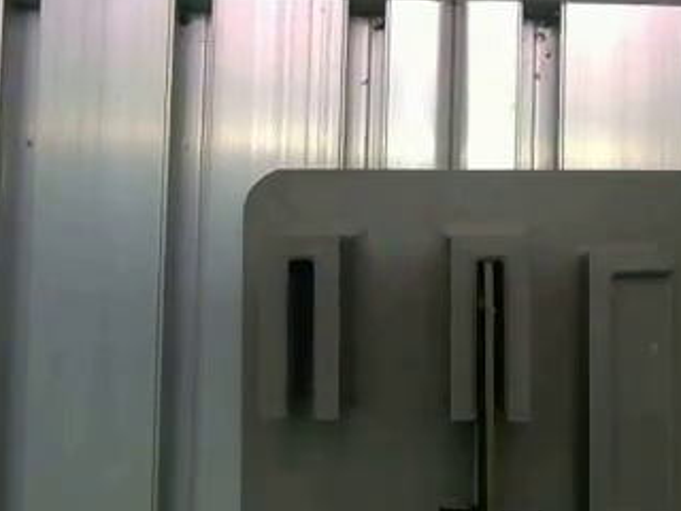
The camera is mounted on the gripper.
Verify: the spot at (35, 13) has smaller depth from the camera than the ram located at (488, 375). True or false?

False

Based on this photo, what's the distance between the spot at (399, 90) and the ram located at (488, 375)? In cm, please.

6.9 centimetres

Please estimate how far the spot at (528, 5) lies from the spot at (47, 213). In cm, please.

12.0 centimetres

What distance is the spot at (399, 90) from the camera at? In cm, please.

19.1 centimetres

